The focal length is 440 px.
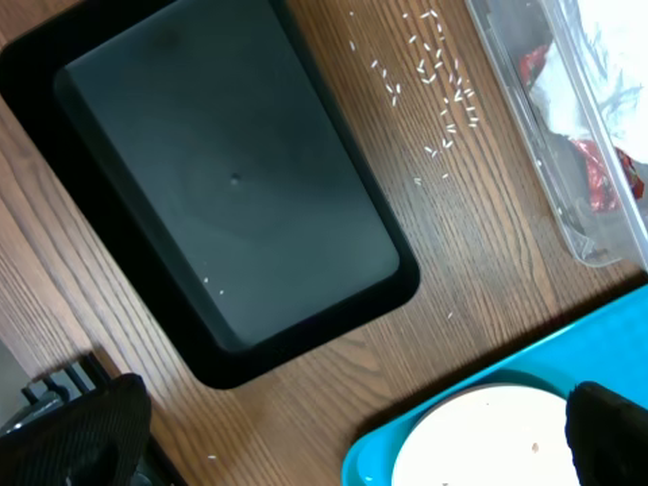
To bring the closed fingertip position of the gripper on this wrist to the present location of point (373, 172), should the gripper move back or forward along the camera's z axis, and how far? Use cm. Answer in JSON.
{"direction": "forward", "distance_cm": 23.7}

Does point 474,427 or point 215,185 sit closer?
point 215,185

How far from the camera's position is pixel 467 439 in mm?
374

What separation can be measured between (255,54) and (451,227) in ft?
0.634

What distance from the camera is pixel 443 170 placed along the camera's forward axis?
1.082ft

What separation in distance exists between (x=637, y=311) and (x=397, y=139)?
0.252 meters

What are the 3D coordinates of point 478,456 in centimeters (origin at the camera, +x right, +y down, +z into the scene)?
(13.8, 19.1, 37.8)

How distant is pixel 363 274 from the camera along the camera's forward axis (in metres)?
0.350

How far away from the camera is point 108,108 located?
1.080 feet

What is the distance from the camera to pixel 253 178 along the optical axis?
1.100 feet

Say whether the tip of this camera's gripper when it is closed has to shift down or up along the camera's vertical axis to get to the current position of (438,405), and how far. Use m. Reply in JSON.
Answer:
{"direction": "down", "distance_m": 0.106}

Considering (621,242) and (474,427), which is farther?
(474,427)

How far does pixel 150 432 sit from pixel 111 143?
9.61 inches

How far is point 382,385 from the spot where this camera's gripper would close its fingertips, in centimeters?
29.7

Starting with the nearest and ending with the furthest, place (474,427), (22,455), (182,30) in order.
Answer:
(22,455)
(182,30)
(474,427)

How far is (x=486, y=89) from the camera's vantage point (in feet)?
1.032

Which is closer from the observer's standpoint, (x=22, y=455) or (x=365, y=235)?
(x=22, y=455)

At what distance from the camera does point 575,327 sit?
35.4 cm

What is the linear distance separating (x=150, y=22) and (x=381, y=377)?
322 mm

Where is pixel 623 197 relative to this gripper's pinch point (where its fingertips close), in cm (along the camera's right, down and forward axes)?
(15.8, -5.9, 13.4)

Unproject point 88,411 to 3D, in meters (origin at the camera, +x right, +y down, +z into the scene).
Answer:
(-0.040, 0.029, 0.078)

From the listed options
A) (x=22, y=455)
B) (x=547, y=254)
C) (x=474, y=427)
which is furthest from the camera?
(x=474, y=427)

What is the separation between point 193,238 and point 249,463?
8.24 inches

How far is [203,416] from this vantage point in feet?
1.268

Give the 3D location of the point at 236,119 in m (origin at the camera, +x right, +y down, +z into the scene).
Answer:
(-0.063, -0.090, 0.326)

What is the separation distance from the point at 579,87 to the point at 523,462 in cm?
32.6

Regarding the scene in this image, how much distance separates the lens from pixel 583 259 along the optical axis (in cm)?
33.7
